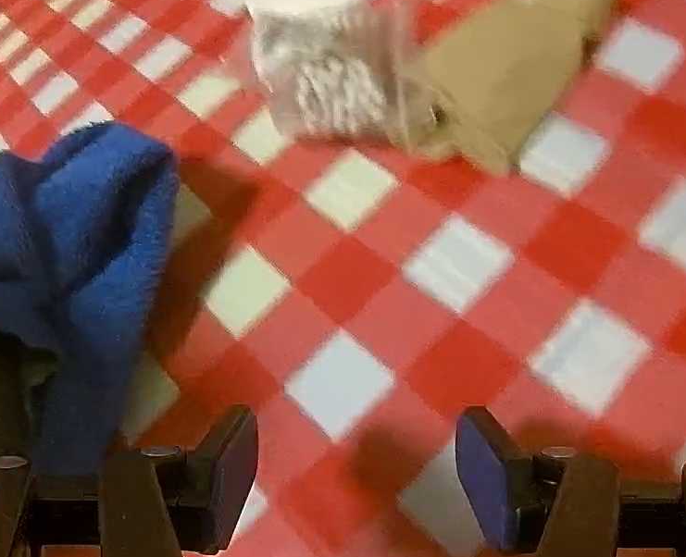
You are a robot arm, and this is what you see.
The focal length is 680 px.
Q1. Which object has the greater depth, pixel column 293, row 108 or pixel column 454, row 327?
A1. pixel column 293, row 108

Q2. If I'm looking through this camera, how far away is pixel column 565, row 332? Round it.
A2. about 20 cm

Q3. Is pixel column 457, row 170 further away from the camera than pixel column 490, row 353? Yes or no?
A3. yes

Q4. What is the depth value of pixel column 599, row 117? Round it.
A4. about 23 cm

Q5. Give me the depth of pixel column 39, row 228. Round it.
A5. about 22 cm

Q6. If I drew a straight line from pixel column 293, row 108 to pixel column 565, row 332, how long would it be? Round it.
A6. about 13 cm

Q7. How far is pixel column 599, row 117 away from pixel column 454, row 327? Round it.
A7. about 9 cm

